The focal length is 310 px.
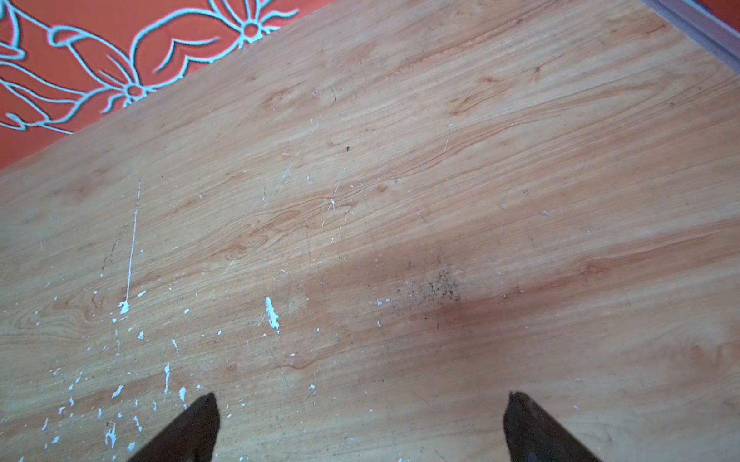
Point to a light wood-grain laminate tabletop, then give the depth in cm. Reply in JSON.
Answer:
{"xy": [502, 160], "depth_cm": 24.6}

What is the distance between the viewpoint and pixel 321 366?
215 millimetres

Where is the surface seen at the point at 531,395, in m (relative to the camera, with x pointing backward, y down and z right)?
(-0.173, 0.087, 0.091)

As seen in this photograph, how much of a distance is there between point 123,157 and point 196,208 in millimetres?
206

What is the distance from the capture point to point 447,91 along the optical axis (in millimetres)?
297

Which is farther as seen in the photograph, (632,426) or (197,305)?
(197,305)

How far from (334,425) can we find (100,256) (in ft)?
1.115

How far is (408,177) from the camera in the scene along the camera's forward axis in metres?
0.265

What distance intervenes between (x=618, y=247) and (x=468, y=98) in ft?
0.546

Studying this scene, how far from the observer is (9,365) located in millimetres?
311

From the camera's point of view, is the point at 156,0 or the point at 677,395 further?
the point at 156,0

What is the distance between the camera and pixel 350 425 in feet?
0.630

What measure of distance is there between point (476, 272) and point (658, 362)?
0.100 metres

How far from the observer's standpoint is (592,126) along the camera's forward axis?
0.773ft

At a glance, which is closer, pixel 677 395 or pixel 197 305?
pixel 677 395

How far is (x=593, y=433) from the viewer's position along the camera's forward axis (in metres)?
0.158

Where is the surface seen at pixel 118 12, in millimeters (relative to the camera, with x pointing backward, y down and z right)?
(-435, -296, -364)

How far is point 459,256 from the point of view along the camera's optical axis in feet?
0.724
